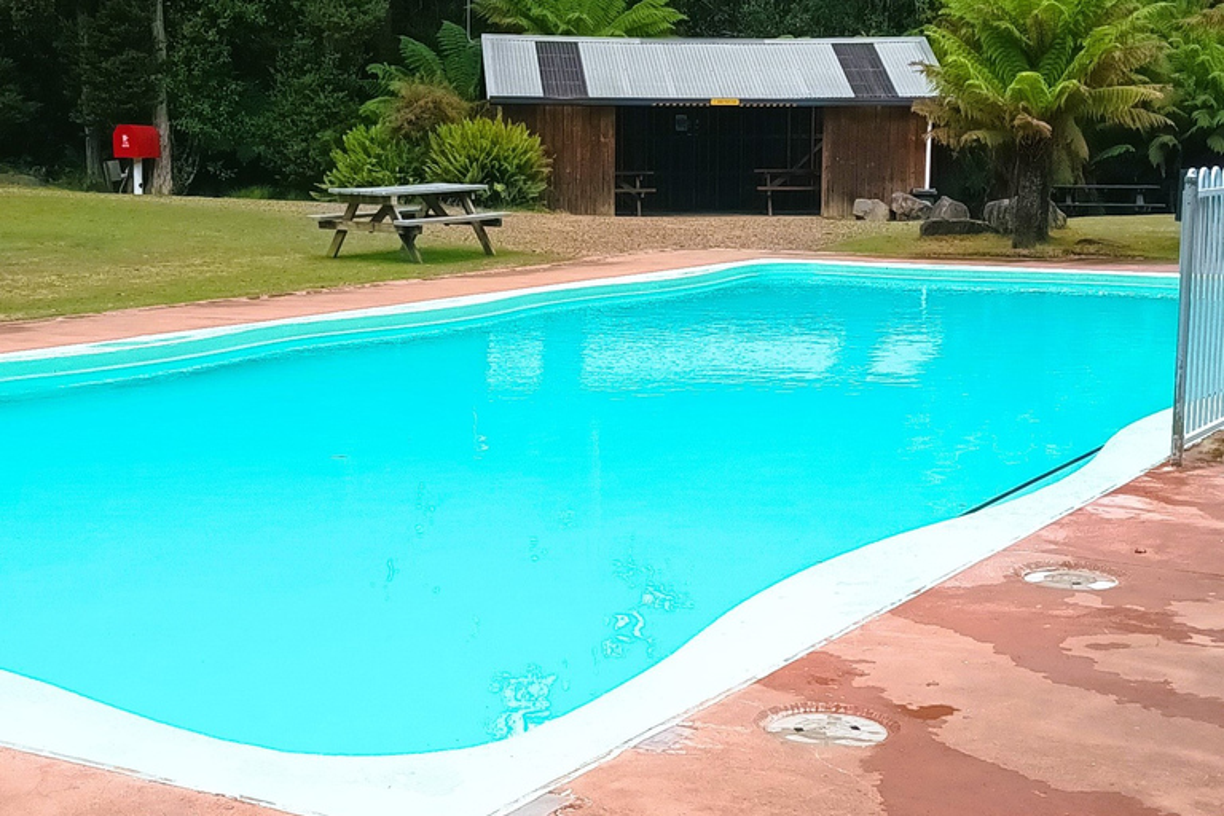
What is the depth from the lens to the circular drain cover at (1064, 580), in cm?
460.2
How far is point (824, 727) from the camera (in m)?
3.375
